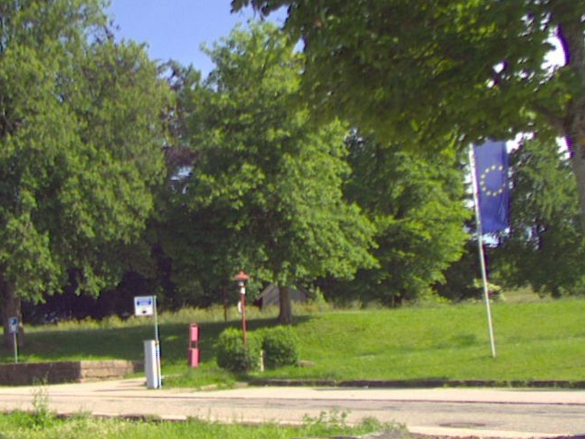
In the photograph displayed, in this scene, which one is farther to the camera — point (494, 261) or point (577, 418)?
point (494, 261)

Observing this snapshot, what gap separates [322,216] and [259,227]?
2883 mm

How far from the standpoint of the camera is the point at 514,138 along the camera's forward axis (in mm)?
8856

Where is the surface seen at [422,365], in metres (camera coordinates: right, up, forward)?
(4.33, -4.88, 32.02)

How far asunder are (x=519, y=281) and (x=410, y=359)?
48693 mm

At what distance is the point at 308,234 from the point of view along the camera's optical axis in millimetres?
40148

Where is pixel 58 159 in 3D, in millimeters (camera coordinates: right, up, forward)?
(-9423, 2504, 35746)

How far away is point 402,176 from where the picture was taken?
192 feet

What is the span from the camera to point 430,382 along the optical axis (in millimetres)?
29052

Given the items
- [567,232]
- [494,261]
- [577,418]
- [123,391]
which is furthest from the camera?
[494,261]

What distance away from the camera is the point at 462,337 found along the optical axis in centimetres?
4153

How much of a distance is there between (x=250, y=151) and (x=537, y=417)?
22230 millimetres

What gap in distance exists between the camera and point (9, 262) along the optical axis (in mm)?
33851

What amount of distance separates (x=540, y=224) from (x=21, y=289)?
56.1 metres

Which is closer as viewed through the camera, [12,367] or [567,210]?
[12,367]

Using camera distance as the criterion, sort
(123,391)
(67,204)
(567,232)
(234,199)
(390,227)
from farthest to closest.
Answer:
(567,232) > (390,227) > (234,199) > (67,204) > (123,391)

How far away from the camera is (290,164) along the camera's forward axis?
3878 centimetres

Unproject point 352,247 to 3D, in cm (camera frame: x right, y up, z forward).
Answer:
(266, -132, 4352)

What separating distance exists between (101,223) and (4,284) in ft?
15.1

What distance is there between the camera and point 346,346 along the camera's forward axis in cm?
4059

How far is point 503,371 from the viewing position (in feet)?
97.3

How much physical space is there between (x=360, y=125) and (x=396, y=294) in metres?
48.4

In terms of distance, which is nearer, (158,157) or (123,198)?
(123,198)
